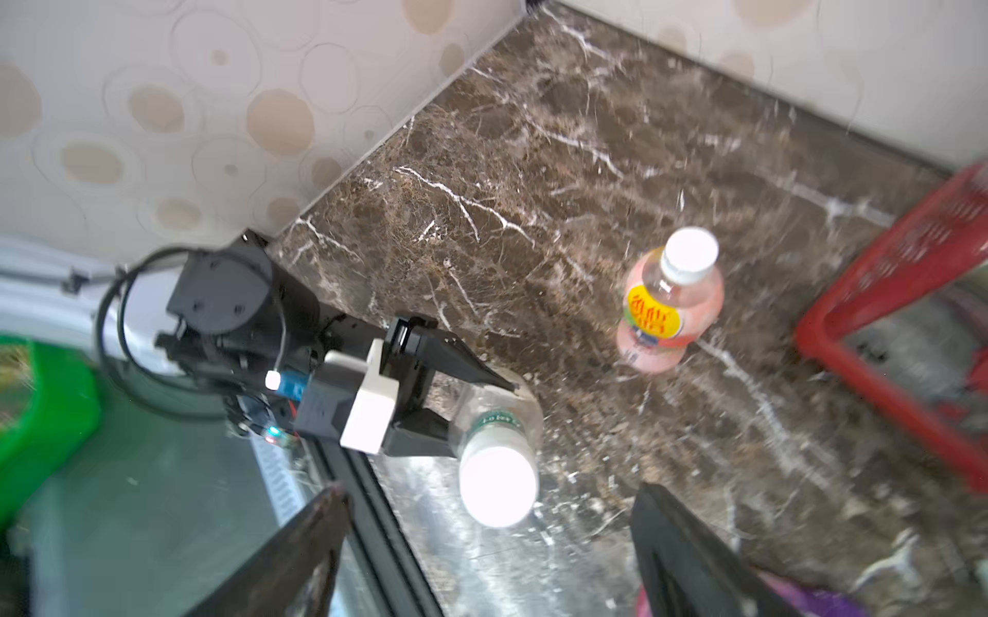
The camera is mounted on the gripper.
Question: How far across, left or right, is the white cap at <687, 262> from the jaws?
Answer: Right by 12.1 cm.

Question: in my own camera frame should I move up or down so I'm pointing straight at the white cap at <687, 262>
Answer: Up.

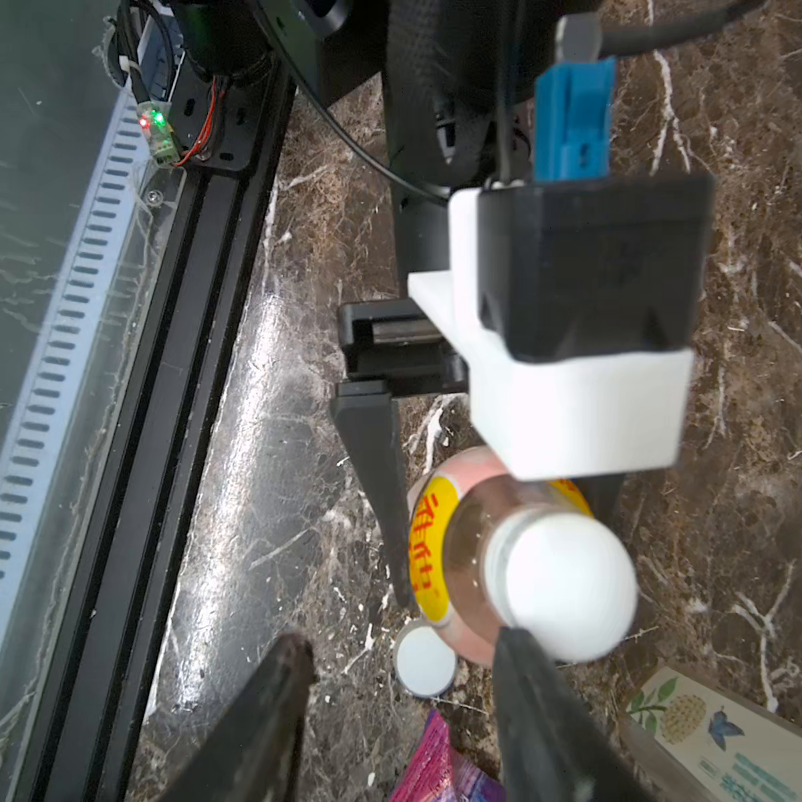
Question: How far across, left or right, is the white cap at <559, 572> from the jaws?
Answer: Right by 3.3 cm.

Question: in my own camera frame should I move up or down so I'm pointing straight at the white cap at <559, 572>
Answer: Up.

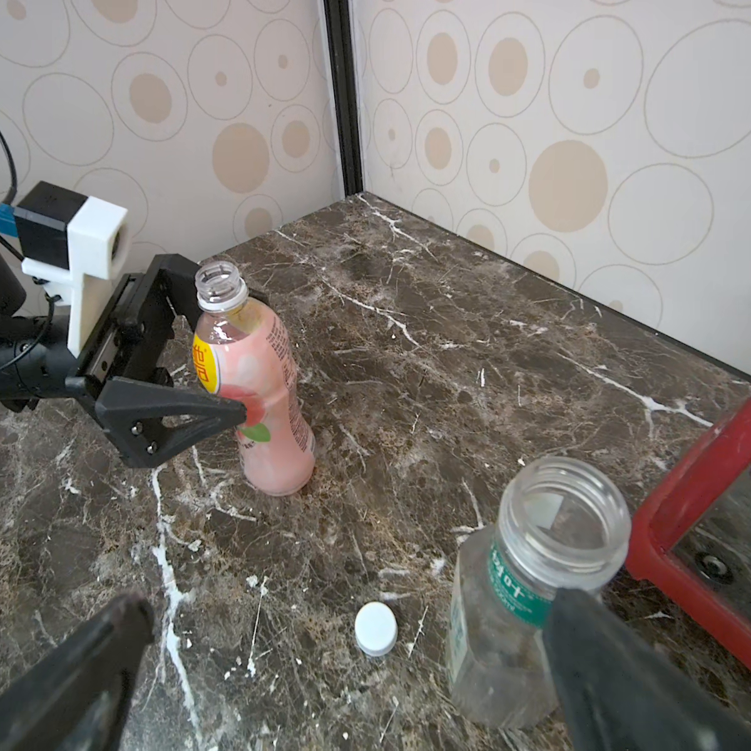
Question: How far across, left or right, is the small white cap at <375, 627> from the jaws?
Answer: Right by 1.5 cm.

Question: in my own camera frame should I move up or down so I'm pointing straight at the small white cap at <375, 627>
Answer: Down.

